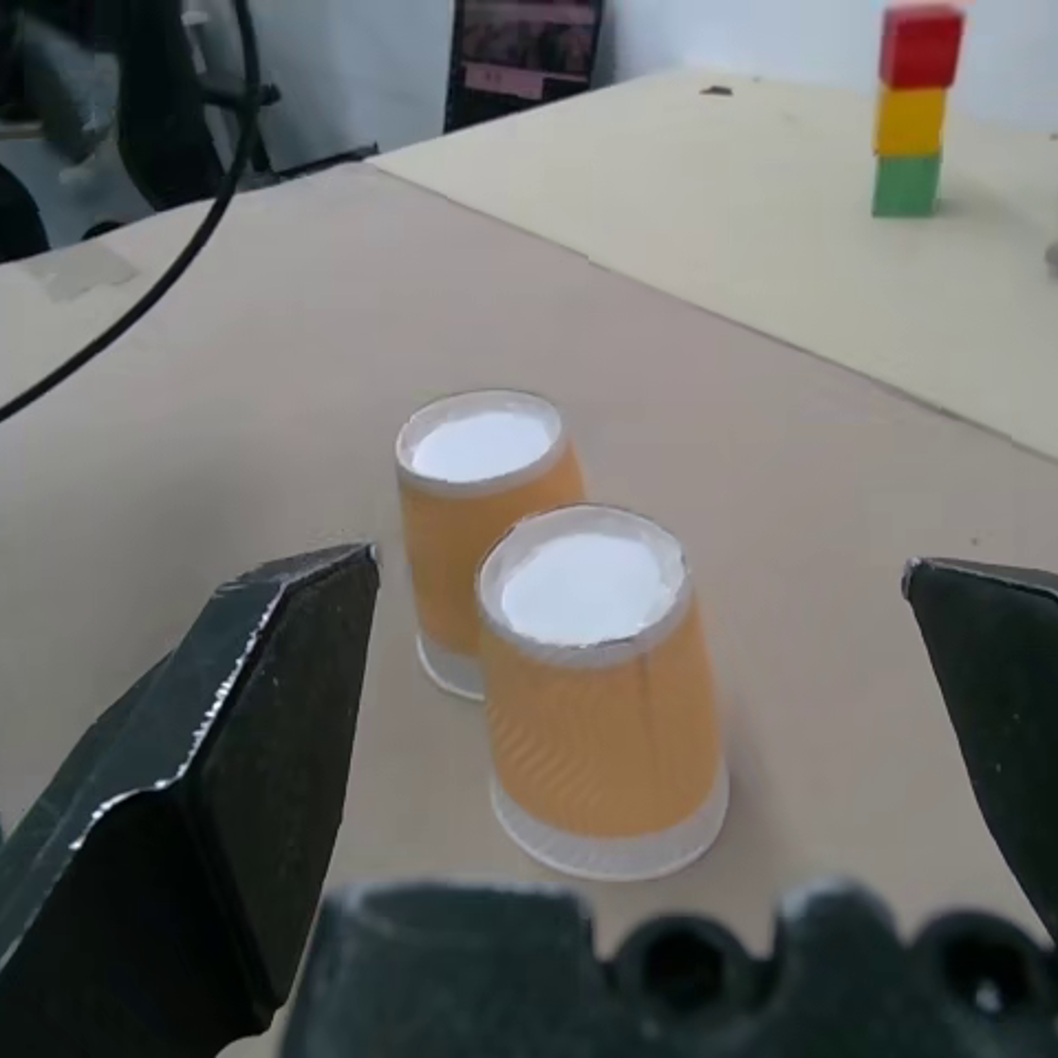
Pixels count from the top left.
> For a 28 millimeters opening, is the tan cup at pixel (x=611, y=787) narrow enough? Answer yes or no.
no
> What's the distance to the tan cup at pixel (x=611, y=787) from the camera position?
227 millimeters
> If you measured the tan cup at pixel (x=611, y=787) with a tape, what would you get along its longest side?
103 millimeters
